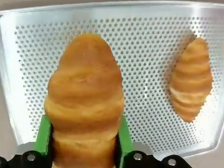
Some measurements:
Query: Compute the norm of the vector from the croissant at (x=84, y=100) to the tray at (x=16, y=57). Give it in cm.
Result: 23.2 cm
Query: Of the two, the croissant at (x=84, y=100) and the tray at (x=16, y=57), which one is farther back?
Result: The tray
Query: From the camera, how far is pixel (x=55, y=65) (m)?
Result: 0.317 m
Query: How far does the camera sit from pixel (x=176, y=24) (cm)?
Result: 32.4 cm
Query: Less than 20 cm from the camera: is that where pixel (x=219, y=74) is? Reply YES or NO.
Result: NO
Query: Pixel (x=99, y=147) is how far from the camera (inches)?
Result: 4.7 in
